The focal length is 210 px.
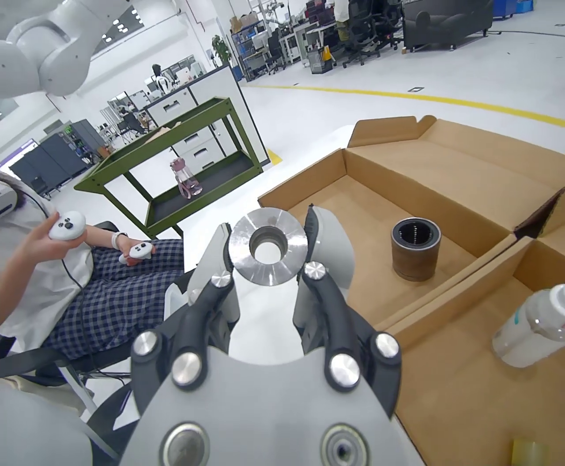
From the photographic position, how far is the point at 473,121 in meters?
1.33

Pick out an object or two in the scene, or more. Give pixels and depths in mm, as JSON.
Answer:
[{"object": "green steel trolley", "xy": [206, 175], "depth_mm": 1297}]

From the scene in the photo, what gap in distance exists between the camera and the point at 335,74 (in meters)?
3.47

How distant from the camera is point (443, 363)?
0.664 feet

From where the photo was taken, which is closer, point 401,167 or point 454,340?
point 454,340

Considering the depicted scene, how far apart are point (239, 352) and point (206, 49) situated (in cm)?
708.5

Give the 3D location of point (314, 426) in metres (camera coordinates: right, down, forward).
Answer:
(0.010, 0.048, 0.046)

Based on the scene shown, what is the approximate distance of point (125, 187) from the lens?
335.4cm

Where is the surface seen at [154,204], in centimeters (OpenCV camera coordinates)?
(-70.4, -11.0, 124.5)

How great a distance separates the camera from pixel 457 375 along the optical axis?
19.1cm

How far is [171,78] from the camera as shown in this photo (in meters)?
5.18

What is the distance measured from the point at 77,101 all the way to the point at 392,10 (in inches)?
280.49

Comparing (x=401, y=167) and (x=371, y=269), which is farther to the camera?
(x=401, y=167)

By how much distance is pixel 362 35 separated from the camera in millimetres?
3133

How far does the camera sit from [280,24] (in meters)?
4.52

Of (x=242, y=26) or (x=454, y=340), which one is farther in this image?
(x=242, y=26)

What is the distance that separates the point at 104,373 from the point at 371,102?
284.9cm

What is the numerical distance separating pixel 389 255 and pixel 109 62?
24.278ft
